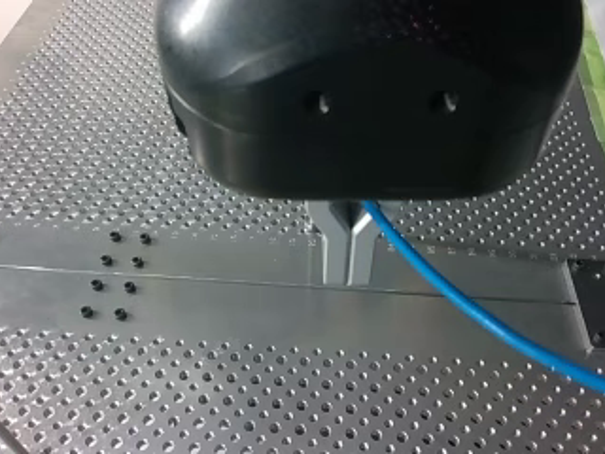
### How far does the point at <280, 362> lie from the point of view of this shot?
It's 0.490 metres away.

### Compute the norm of the vector from the point at <318, 279> to the point at <422, 246>.
Estimated: 0.113 metres.

### At what distance from the camera does the point at <282, 407> appear?
Close to 0.460 metres.

### the depth at the point at <110, 72>?
Close to 0.769 metres.

### Find the distance between the point at <246, 290> and the camera.
0.537 metres from the camera.

### Please verify whether the lens is less than 0.3 metres from the point at <422, 246>.
no

